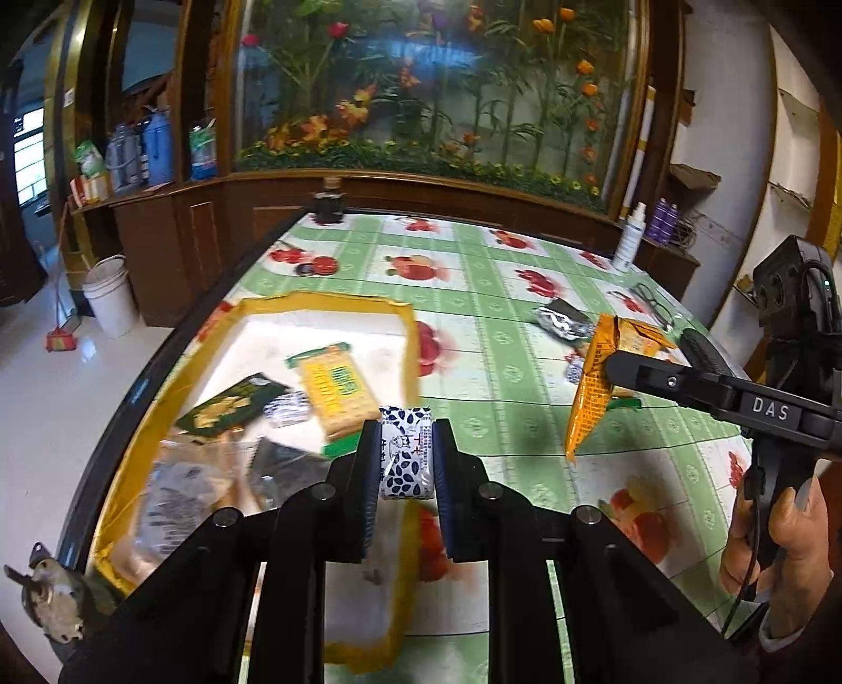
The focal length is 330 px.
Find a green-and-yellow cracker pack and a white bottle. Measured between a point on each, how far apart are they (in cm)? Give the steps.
Green-and-yellow cracker pack: at (337, 386), depth ≈ 25.2 cm
White bottle: at (629, 237), depth ≈ 58.5 cm
Difference across the image ≈ 63.4 cm
Depth difference = 58.5 - 25.2 = 33.3 cm
Straight-line distance = √(difference across the image² + depth difference²) = √(63.4² + 33.3²) = 71.6 cm
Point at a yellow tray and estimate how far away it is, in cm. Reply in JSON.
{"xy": [337, 302], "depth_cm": 31.7}
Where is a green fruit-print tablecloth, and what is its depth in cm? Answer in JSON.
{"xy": [504, 379], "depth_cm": 31.1}
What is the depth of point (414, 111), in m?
1.071
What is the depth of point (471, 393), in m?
0.292
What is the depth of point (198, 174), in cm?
108.8
